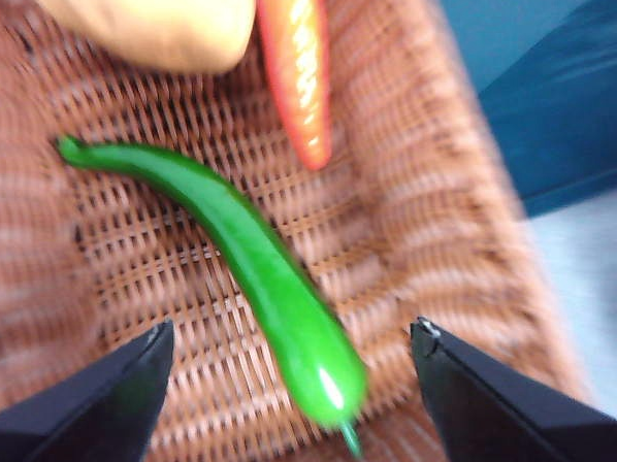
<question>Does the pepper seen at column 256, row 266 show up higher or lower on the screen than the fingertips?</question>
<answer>higher</answer>
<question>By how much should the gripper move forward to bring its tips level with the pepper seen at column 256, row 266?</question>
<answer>6.2 centimeters</answer>
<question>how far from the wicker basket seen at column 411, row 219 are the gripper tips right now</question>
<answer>11.4 centimeters</answer>
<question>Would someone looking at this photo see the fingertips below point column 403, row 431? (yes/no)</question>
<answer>no</answer>
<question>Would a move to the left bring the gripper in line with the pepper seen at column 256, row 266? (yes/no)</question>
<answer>yes</answer>
